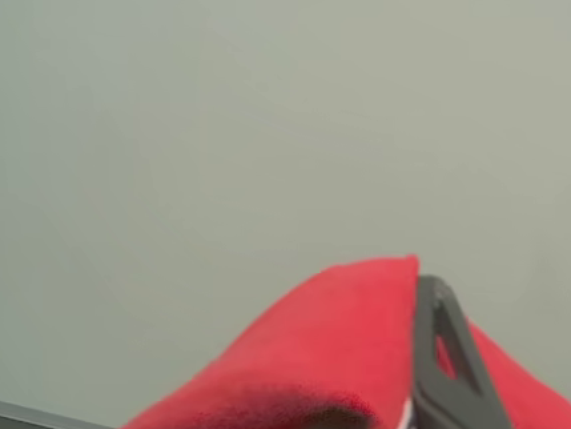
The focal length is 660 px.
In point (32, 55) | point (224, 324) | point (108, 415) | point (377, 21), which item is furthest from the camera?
point (108, 415)

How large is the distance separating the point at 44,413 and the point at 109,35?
42.1 centimetres

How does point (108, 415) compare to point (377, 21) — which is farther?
point (108, 415)

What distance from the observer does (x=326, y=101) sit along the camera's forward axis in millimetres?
556

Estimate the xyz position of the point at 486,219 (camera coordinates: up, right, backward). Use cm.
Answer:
(-0.4, 18.0, -56.8)

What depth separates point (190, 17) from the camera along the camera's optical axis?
1.801ft

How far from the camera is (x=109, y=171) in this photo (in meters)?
0.618

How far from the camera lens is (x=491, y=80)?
522 millimetres

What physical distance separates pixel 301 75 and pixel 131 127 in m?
0.159

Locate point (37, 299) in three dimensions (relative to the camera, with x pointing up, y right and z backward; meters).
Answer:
(-0.085, -0.243, -0.686)

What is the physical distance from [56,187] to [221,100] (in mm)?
181

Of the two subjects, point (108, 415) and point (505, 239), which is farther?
point (108, 415)

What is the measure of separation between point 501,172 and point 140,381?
42.7cm

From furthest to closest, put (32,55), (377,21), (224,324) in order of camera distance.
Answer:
(224,324) > (32,55) > (377,21)

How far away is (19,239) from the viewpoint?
0.662m

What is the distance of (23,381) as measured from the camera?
2.400ft

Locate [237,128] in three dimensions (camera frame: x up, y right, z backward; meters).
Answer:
(0.073, -0.040, -0.579)

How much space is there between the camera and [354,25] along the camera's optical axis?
525mm

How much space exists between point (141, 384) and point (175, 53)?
34.7 centimetres

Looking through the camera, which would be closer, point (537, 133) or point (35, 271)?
point (537, 133)

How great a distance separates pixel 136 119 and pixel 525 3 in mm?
339

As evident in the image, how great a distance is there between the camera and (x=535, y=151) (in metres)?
0.537

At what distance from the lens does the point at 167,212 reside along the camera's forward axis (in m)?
0.624
